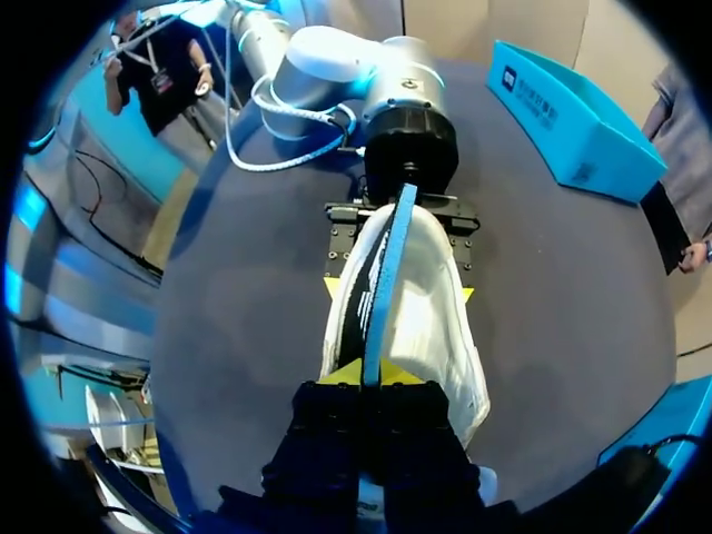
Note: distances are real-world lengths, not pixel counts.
distance the spot at pixel (236,257) to the spot at pixel (542,160) ... 49.3 centimetres
the spot at pixel (199,365) → the spot at pixel (418,265) length ... 27.9 centimetres
which nearer the spot at pixel (297,220) or the spot at pixel (335,322) ... the spot at pixel (335,322)
camera depth of the spot at pixel (418,265) ... 13.4 centimetres
camera range to the spot at pixel (236,257) ... 26.4 centimetres
